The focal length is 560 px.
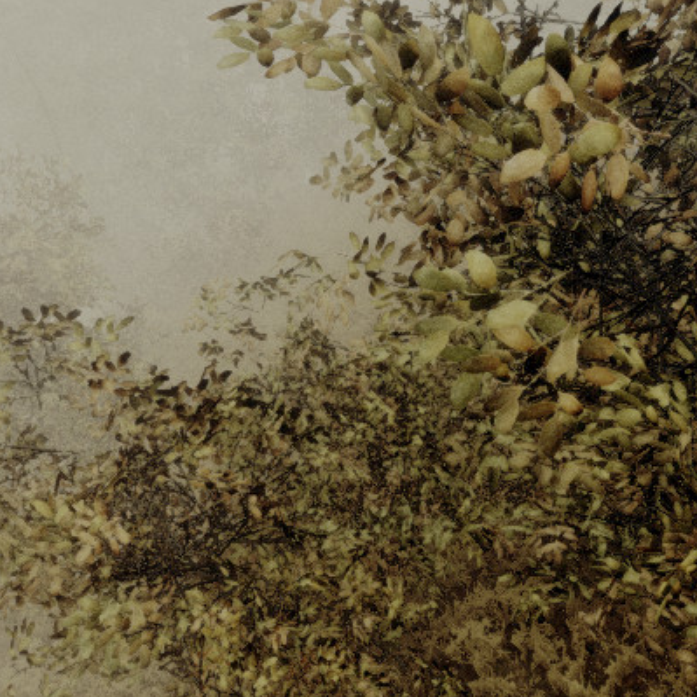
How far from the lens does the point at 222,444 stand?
4.41 m

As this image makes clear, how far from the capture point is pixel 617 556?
5840mm

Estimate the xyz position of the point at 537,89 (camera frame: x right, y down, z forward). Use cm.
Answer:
(45, -62, 130)

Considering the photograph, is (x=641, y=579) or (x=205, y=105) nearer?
(x=641, y=579)

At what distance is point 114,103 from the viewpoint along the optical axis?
2036 centimetres

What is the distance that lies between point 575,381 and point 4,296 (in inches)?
420

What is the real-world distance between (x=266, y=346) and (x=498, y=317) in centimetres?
1349

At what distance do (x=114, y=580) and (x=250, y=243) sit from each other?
19.1m

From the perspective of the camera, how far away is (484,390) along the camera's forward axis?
537 cm

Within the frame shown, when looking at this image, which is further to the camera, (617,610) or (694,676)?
(617,610)

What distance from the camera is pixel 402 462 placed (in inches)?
219

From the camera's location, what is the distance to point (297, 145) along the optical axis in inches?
964

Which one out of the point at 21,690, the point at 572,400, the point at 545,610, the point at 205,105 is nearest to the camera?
the point at 572,400

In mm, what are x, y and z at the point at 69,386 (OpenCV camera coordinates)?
(-5201, 680, 10412)

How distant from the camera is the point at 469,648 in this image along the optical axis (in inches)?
260

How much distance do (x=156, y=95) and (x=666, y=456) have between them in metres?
24.5

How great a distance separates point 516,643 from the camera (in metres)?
6.49

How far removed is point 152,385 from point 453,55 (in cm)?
277

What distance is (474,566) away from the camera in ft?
25.3

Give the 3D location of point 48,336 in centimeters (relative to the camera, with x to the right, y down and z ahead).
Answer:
(-231, -11, 429)

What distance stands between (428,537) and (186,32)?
2371cm

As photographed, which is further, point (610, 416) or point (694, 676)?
point (694, 676)

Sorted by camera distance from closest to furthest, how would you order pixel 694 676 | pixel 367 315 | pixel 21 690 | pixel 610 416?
pixel 610 416 → pixel 694 676 → pixel 21 690 → pixel 367 315
